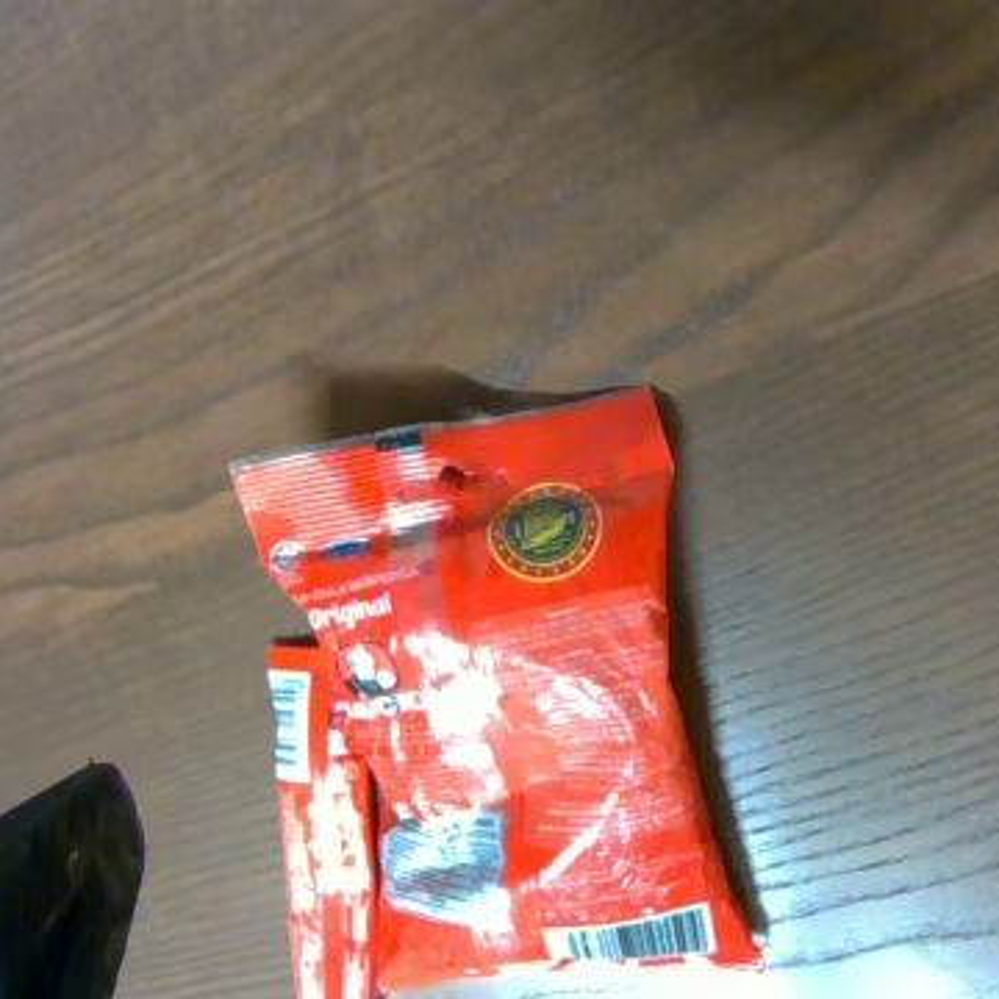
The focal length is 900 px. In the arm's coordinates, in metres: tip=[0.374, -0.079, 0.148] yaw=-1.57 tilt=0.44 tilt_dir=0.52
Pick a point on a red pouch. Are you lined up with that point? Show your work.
Red pouch: pixel (326, 778)
Going straight down, the gripper lands at: (699, 595)
Offset right in the image ≈ -0.110 m
Offset up in the image ≈ -0.059 m
Image right, in the arm's axes = (cos(yaw), sin(yaw)) = (cos(-1.57), sin(-1.57)) = (0.001, -1.000)
Image up, in the arm's axes = (-sin(yaw), cos(yaw)) = (1.000, 0.001)
Move = offset right · image right + offset up · image up = -0.110 · (0.001, -1.000) + (-0.059) · (1.000, 0.001) = (-0.059, 0.110) m
New position = tip + move = (0.374, -0.079) + (-0.059, 0.110) = (0.315, 0.031) m
Distance to move = √((-0.059)² + 0.110²) = 0.125 m
Lined up (within 0.02 m)? 0.125 ≥ 0.02, so no
